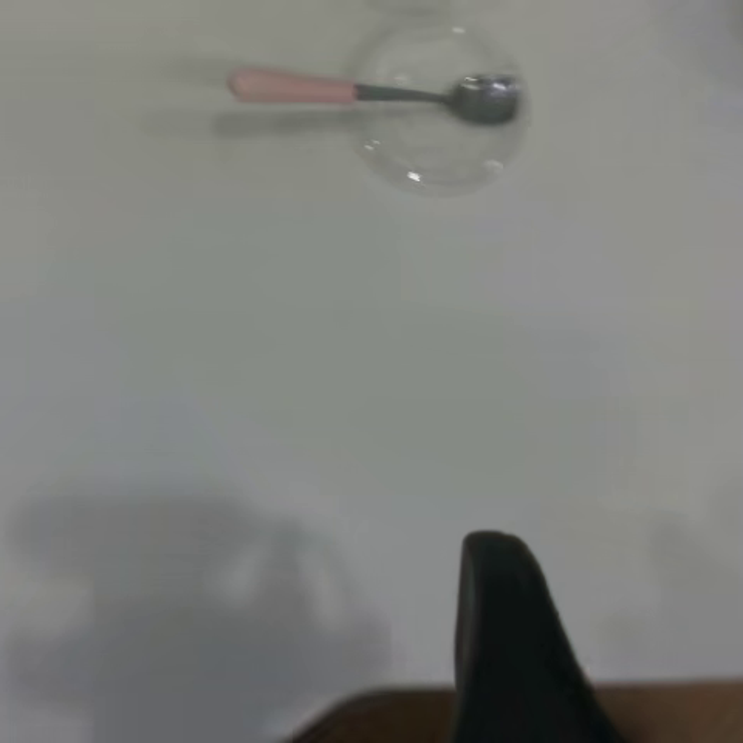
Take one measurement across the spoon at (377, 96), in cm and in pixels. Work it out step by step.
Real size: about 14.0 cm
Edge pixels: (232, 93), (518, 100)
Apparent size = sqrt((518 - 232)^2 + (100 - 93)^2) = 286 px
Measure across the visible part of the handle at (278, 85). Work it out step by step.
Real size: about 5.9 cm
Edge pixels: (229, 84), (354, 88)
Apparent size = sqrt((354 - 229)^2 + (88 - 84)^2) = 125 px
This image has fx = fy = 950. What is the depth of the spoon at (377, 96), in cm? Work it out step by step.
Distance = focal length * real size / apparent size = 950 * 14.0 / 286 = 46.5 cm
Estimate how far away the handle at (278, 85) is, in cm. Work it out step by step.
Distance = focal length * real size / apparent size = 950 * 5.9 / 125 = 44.8 cm
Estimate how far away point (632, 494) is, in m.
0.445
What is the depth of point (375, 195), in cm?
45.5
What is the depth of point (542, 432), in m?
0.445
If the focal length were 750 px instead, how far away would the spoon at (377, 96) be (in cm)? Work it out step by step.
Distance = focal length * real size / apparent size = 750 * 14.0 / 286 = 36.7 cm
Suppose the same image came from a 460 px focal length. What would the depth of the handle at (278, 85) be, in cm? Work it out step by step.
Distance = focal length * real size / apparent size = 460 * 5.9 / 125 = 21.7 cm
